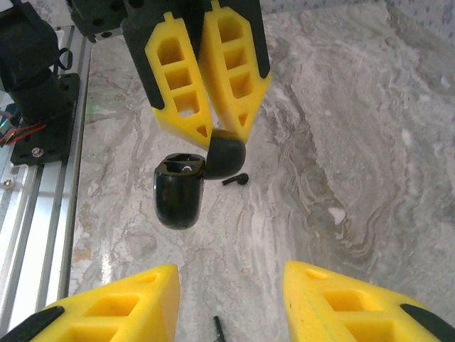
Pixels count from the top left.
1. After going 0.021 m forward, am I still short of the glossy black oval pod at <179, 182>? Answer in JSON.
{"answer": true}
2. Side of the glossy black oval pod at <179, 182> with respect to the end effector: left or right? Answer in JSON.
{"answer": "left"}
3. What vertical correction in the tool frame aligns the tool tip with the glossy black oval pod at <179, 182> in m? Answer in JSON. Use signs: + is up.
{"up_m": 0.018}
